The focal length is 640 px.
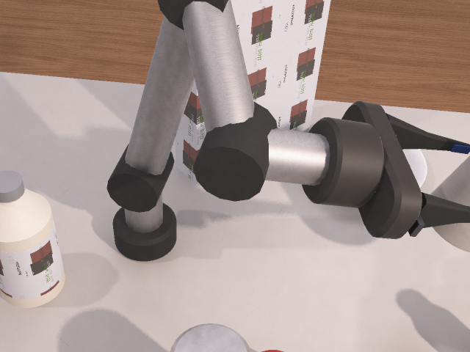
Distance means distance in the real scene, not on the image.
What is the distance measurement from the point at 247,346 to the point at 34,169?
43.5cm

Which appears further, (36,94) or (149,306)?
(36,94)

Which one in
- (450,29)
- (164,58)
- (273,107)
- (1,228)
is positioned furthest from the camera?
(450,29)

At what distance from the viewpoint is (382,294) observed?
708 mm

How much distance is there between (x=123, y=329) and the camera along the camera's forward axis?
66.0cm

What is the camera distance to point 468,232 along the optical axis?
0.582m

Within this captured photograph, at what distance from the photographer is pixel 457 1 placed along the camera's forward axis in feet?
9.904

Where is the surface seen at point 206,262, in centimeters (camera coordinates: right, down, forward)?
(-3.2, 9.8, 72.8)

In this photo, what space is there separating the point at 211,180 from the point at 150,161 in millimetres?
161

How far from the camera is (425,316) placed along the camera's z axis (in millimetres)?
690

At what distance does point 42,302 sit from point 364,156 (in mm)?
379

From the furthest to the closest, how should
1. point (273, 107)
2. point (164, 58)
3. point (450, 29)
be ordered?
1. point (450, 29)
2. point (273, 107)
3. point (164, 58)

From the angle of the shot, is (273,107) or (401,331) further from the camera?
(273,107)

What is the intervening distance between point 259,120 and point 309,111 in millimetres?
406

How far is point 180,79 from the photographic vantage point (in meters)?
0.560

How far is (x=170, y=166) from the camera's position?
26.87 inches

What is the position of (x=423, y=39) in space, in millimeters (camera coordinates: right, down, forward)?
(804, -582, 2747)

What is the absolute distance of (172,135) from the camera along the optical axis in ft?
2.030

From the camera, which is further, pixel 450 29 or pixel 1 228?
pixel 450 29

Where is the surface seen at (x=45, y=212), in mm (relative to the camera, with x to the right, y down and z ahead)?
(-184, 35, 623)

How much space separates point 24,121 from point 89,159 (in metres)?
0.126

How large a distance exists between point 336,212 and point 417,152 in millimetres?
153

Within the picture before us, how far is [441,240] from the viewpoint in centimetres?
77.1
